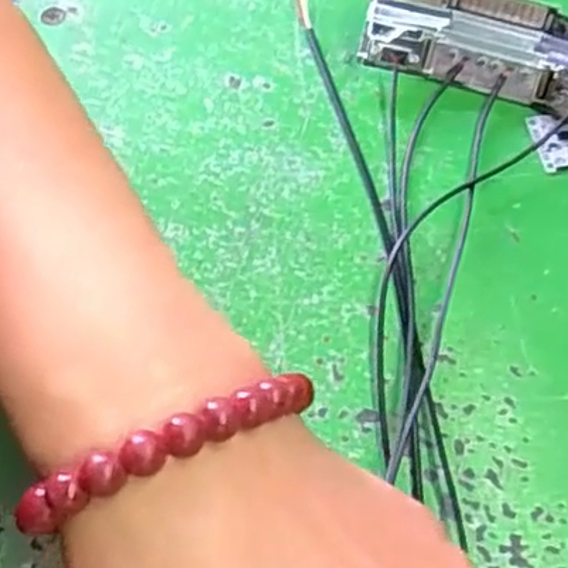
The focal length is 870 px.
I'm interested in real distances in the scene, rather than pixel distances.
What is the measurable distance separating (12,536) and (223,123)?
15.4 cm

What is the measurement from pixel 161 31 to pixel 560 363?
19.4cm

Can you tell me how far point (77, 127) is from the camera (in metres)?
0.220

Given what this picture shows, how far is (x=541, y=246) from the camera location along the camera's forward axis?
297 millimetres

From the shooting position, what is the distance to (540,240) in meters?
0.298

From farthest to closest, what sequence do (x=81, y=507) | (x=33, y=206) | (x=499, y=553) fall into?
(x=499, y=553) > (x=33, y=206) > (x=81, y=507)

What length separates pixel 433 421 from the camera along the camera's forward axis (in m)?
0.266

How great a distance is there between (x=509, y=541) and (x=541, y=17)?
0.630ft

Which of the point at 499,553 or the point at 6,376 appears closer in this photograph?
the point at 6,376

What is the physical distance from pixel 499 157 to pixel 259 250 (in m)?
0.094

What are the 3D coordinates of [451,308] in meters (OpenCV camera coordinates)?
(0.055, 0.008, 0.284)

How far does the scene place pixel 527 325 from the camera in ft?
0.925

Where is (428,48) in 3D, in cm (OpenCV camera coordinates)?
(5.5, -8.9, 32.0)

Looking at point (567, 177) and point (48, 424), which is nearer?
point (48, 424)

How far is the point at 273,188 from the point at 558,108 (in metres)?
0.111

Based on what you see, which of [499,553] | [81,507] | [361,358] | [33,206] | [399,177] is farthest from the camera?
[399,177]

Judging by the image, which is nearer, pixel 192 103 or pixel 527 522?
pixel 527 522

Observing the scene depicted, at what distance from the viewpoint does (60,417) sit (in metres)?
0.167

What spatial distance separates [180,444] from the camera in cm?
16.0

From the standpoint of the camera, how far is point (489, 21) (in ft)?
1.063

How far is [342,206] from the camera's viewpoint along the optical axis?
300 millimetres

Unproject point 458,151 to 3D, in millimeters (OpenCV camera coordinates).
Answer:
(64, -48, 312)

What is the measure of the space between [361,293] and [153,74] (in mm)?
119
